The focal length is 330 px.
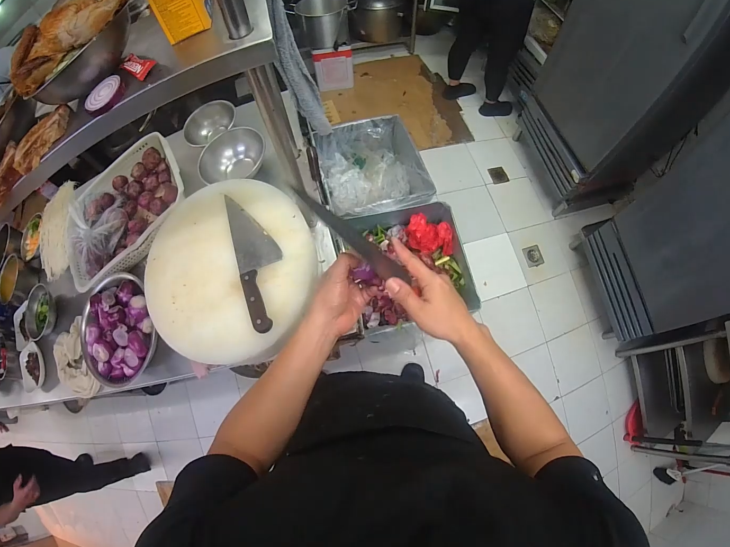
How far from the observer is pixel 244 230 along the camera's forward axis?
1.884ft

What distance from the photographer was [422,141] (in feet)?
5.732

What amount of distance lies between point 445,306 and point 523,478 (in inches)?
10.75

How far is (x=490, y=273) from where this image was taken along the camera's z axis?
1.529m

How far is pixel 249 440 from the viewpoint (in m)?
0.343

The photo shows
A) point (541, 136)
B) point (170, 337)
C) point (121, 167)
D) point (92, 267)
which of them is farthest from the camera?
point (541, 136)

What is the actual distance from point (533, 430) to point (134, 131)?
6.337 ft

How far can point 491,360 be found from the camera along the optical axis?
1.318 feet

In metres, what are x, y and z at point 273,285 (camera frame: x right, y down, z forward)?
(-0.158, 0.021, 0.549)

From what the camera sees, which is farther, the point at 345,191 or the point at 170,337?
the point at 345,191

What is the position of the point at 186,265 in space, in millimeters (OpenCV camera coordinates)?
(-343, -15, 561)

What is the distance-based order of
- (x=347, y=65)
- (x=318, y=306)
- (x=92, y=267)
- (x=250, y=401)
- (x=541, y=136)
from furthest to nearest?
(x=347, y=65) > (x=541, y=136) > (x=92, y=267) > (x=318, y=306) > (x=250, y=401)

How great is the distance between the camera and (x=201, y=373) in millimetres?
599

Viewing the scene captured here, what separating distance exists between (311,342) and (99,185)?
76.4 cm

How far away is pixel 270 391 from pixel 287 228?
11.73 inches

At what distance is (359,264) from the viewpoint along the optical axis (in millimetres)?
470

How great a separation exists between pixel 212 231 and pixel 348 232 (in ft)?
1.038

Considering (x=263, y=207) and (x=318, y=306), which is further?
(x=263, y=207)

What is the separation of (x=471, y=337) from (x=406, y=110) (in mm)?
1825

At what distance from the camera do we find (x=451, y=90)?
182.2 centimetres

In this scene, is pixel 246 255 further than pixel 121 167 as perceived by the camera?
No

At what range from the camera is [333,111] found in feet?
5.851

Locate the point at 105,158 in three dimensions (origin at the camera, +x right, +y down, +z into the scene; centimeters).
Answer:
(-153.9, -68.8, 138.9)
